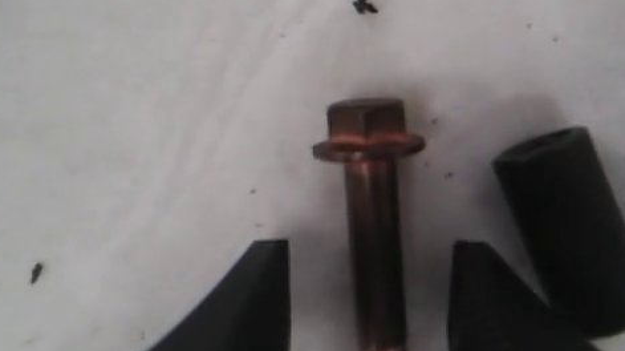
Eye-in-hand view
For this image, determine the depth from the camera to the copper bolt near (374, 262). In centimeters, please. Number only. 11.5
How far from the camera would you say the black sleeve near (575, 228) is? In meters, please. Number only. 0.111
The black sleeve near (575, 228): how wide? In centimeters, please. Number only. 1.8
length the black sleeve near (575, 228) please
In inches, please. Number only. 1.4
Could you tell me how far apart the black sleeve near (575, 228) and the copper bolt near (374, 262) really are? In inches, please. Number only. 1.4
